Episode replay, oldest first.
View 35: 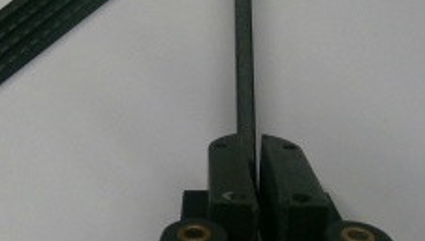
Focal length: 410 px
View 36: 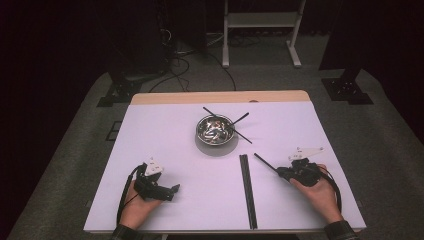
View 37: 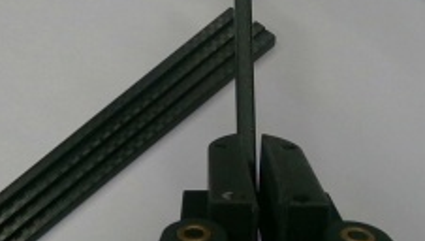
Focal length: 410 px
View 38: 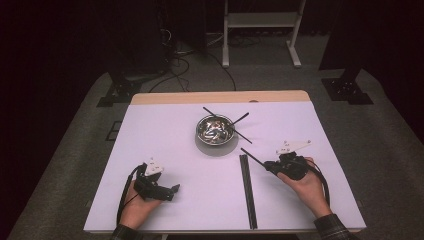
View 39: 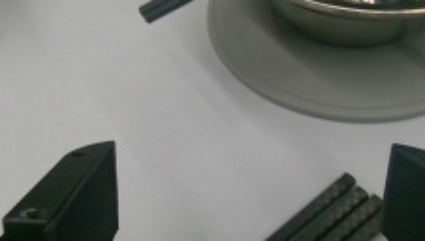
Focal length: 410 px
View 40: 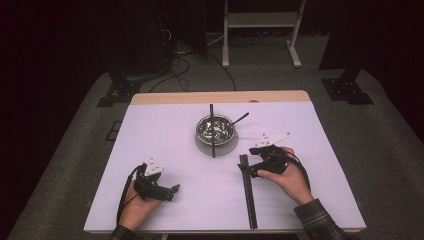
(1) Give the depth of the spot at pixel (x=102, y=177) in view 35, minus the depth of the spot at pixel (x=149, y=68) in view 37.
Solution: -5.0 centimeters
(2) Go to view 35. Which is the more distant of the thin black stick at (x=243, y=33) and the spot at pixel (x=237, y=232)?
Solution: The thin black stick at (x=243, y=33)
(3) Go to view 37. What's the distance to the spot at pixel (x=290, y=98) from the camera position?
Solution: Approximately 16.6 centimeters
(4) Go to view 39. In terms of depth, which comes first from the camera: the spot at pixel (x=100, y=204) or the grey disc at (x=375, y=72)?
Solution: The spot at pixel (x=100, y=204)
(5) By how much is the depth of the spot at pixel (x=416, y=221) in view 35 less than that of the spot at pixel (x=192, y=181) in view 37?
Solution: 3.4 centimeters
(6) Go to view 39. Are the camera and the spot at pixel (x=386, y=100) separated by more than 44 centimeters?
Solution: No
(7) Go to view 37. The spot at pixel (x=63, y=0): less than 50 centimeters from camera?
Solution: Yes
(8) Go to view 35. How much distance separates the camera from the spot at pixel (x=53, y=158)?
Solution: Approximately 13.1 centimeters
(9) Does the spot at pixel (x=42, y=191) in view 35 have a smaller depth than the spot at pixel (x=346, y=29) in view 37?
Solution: Yes
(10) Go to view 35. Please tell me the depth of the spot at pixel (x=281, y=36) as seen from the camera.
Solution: Approximately 14.9 centimeters
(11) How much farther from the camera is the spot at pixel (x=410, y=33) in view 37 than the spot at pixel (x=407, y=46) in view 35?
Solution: 3.7 centimeters
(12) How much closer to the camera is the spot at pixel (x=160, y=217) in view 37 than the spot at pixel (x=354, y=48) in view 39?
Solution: 7.3 centimeters
